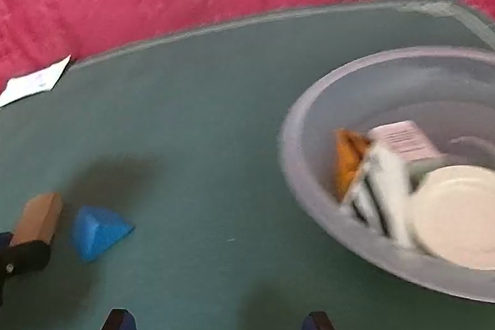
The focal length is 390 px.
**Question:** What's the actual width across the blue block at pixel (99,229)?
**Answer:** 3.4 cm, roughly.

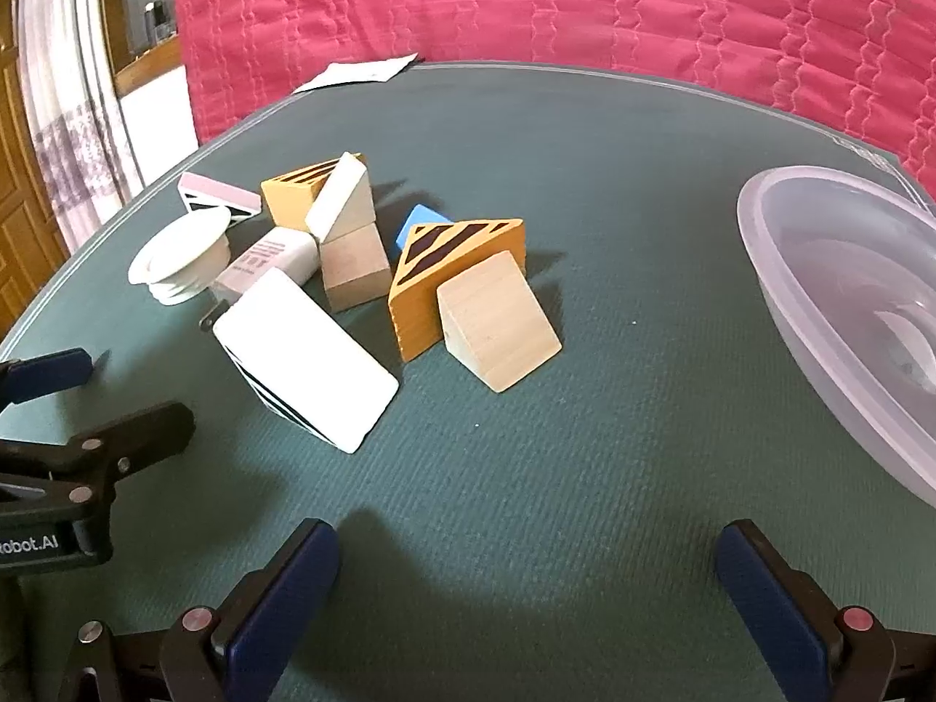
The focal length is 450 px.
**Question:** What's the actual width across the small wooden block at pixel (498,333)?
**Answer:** 3.3 cm, roughly.

